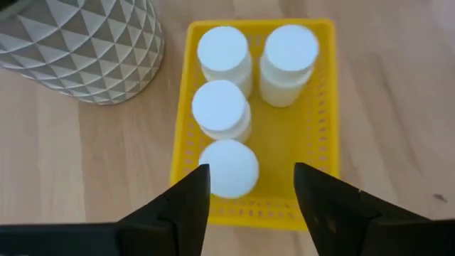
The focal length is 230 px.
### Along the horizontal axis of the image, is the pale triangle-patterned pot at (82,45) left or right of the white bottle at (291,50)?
left

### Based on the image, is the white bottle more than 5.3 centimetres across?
no

